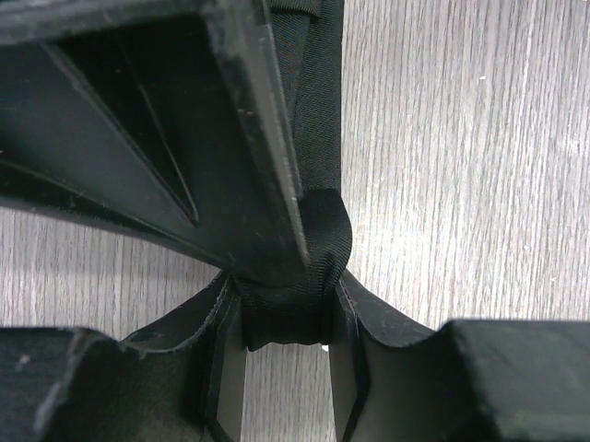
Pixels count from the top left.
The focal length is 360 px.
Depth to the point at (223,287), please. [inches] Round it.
4 inches
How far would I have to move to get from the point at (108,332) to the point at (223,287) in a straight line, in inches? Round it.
3 inches
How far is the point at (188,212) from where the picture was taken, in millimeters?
84 millimeters
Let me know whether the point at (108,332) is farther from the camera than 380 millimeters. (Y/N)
N
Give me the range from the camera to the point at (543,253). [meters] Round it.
0.16 meters
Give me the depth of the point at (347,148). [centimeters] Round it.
15 centimeters
